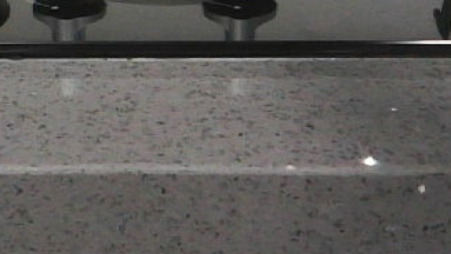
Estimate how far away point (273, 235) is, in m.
0.240
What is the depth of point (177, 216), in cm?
23.8
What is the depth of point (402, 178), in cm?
23.1
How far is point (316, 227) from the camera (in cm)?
23.9
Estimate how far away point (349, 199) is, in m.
0.234
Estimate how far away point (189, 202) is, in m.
0.236
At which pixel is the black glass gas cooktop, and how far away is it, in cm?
(149, 0), 41.1 cm
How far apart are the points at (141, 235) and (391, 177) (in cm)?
8.9
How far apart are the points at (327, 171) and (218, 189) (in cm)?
3.8
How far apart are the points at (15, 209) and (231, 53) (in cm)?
12.4
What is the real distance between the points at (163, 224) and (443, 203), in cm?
9.7
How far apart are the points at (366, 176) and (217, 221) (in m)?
0.053
